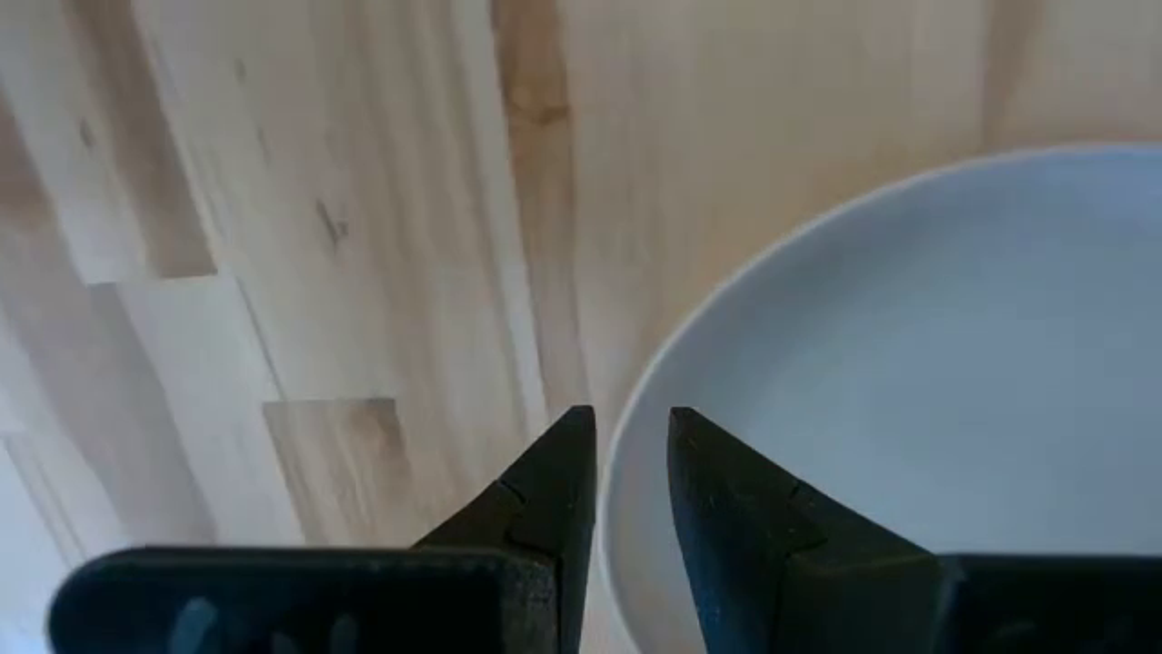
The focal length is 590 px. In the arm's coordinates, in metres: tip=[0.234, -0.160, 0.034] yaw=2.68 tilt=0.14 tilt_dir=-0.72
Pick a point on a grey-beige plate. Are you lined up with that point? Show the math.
Grey-beige plate: pixel (908, 400)
Going straight down, the gripper lands at: (647, 367)
Error right in the picture ~ 0.066 m
Error up in the picture ~ -0.012 m
Picture right, in the arm's axes = (cos(yaw), sin(yaw)) = (cos(2.68), sin(2.68)) = (-0.895, 0.445)
Picture up, in the arm's axes = (-sin(yaw), cos(yaw)) = (-0.445, -0.895)
Move = error right * picture right + error up * picture up = 0.066 * (-0.895, 0.445) + (-0.012) * (-0.445, -0.895) = (-0.054, 0.040) m
New position = tip + move = (0.234, -0.160) + (-0.054, 0.040) = (0.180, -0.120) m
Length of the move = sqrt((-0.054)**2 + 0.040**2) = 0.067 m
Lined up (within 0.02 m)? 0.067 >= 0.02, so no
